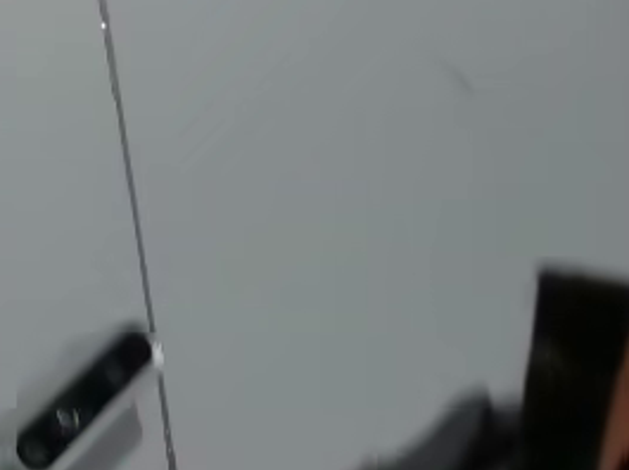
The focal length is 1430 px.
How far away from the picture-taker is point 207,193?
0.920 m

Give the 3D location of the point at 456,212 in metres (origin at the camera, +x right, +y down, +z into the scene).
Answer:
(0.096, -0.015, 0.965)

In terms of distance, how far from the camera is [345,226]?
94.4 cm

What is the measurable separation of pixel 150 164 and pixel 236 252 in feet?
0.257

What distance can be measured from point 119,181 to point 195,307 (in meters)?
0.093

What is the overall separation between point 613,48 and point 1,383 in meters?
0.471

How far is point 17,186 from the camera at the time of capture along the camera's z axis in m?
0.884

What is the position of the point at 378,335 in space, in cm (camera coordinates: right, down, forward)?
(4.2, 6.6, 94.5)

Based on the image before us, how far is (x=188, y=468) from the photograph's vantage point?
0.908m

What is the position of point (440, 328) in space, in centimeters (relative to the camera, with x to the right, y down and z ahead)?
(8.3, 6.2, 95.7)

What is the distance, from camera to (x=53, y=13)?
89.6 centimetres

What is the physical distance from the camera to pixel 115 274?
89.8 centimetres

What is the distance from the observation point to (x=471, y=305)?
0.963 m

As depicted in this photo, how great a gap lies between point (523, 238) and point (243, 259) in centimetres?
19.5

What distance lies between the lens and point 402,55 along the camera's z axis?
3.152ft

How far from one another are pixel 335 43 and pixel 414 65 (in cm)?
5.6

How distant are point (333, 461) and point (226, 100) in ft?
0.794

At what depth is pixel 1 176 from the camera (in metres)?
0.881
